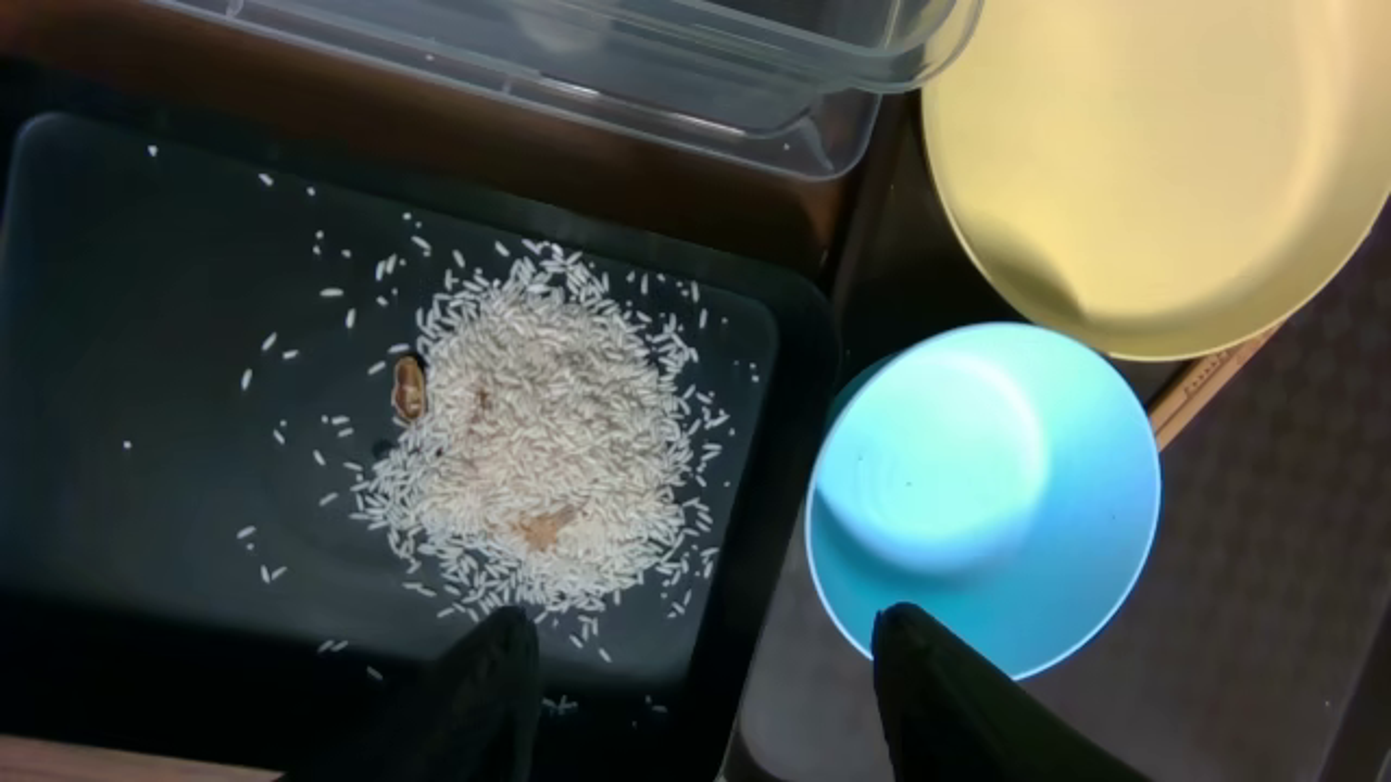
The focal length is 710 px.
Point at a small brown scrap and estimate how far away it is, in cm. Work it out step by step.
Location: (407, 394)
Opposite edges: (408, 357), (408, 420)
Apparent size = 420 − 357 = 63 px
Physical size ≈ 2.1 cm
Distance = focal length × physical size / apparent size = 710 × 2.1 / 63 = 23.7 cm
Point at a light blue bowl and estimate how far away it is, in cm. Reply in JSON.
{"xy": [983, 498], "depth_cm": 27.0}
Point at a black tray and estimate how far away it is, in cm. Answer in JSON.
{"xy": [161, 268], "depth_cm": 22.4}
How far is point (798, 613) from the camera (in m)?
0.270
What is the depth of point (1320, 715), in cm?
30.9
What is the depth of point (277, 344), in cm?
23.1
